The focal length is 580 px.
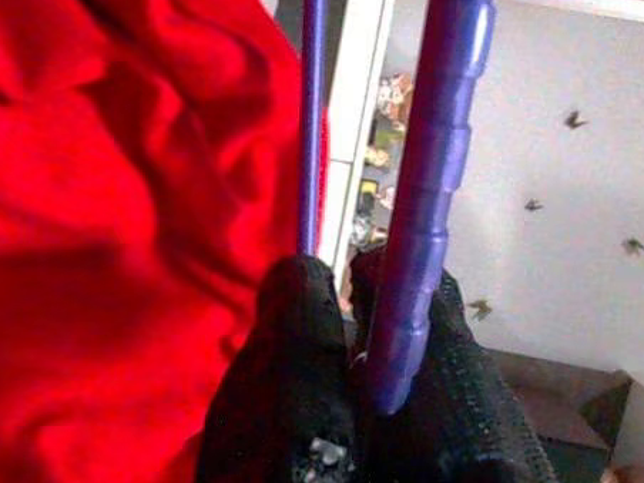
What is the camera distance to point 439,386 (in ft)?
0.202

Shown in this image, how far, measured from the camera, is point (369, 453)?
6.2 cm

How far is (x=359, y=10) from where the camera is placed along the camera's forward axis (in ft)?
3.163

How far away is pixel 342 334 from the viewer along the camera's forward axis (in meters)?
0.073

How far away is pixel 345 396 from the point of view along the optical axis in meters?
0.063

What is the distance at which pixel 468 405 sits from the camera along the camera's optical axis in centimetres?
6.0

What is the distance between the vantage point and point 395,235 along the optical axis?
0.176ft

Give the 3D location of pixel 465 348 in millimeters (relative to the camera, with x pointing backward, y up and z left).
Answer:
(-67, -12, -16)

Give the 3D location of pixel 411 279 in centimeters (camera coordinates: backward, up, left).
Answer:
(-5.4, -0.3, -0.8)

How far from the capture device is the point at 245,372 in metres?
0.067

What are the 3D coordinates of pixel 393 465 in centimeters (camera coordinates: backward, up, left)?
(-6.0, -2.3, -0.7)

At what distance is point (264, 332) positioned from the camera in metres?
0.073
